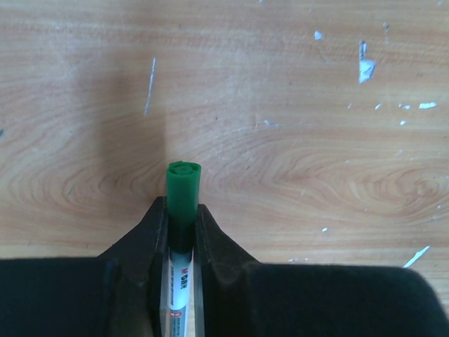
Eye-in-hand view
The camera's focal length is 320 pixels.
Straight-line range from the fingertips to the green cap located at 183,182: 3.6 centimeters.
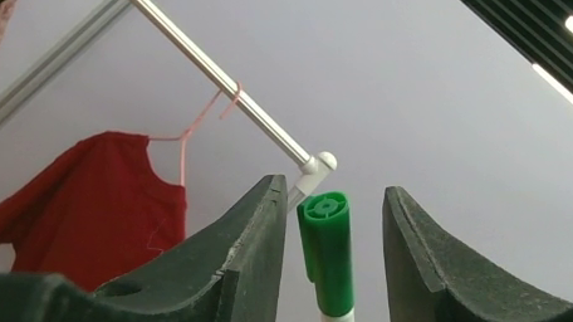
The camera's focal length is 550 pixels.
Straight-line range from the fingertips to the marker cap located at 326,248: 2.0 centimeters.
